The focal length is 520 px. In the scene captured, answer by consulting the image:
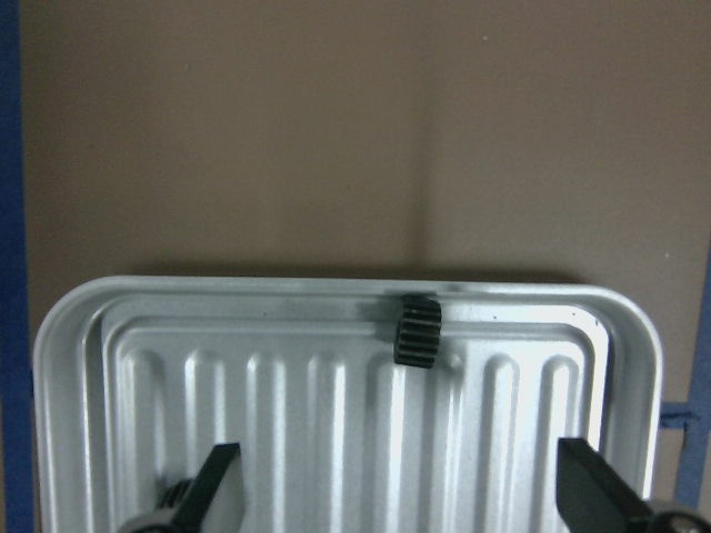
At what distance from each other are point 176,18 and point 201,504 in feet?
0.464

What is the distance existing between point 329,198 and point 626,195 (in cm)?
10.0

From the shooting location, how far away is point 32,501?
7.02 inches

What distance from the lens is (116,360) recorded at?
17.2 centimetres

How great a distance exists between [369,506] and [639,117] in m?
0.162

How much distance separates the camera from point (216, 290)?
0.166m

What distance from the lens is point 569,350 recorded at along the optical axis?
17.8 centimetres

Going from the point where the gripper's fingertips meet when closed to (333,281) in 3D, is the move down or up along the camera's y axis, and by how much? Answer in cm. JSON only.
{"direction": "up", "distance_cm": 5.3}

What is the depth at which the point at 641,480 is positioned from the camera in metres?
0.180

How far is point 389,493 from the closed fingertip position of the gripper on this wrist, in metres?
0.031

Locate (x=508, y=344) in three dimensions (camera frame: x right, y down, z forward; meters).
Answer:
(0.052, 0.027, 0.177)

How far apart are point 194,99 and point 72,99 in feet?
0.127

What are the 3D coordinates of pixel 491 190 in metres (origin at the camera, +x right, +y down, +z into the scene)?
(0.045, -0.025, 0.173)

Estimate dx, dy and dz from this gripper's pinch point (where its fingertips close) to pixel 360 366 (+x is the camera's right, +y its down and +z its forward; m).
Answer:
(-0.011, -0.023, 0.016)

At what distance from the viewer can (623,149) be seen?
17.3 cm

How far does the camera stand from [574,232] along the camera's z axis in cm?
17.6

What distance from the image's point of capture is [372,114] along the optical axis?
16.8 cm

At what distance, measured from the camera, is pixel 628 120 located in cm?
17.2

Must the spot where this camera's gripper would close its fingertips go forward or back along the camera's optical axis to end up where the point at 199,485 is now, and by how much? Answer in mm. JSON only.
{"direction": "back", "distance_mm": 39}

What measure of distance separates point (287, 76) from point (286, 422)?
115mm

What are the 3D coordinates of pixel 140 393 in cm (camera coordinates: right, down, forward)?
(-7.3, 4.3, 17.3)

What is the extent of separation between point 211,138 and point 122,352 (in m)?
0.077
